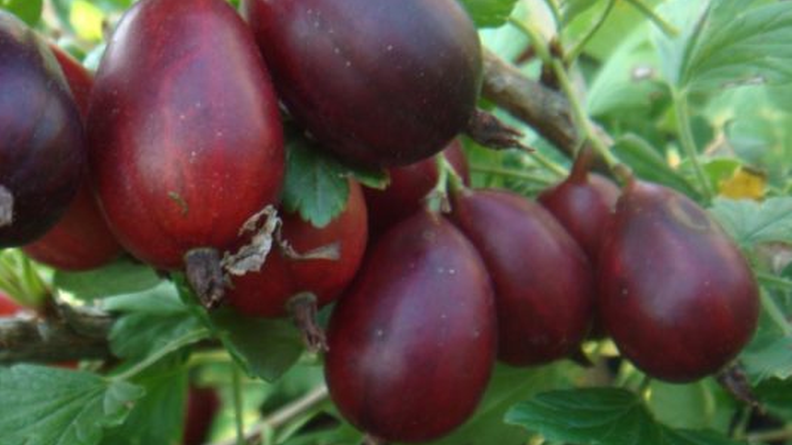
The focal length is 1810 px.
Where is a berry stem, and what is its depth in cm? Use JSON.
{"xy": [570, 95], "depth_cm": 18.3}
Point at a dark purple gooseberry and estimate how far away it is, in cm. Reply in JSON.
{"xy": [183, 125], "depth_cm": 14.3}
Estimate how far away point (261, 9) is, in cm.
15.4
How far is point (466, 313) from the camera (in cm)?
15.8
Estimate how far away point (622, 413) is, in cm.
17.5
